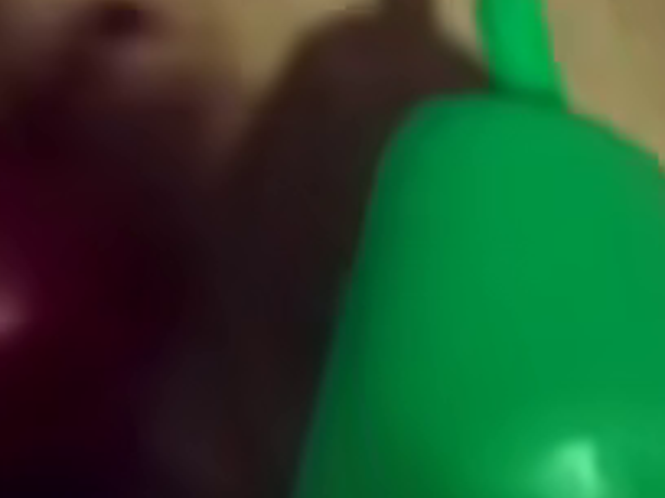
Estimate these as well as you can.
camera range to point (27, 460): 0.16 meters
distance between point (630, 1) and point (161, 50): 0.07 meters
distance camera to point (298, 281): 0.20 meters
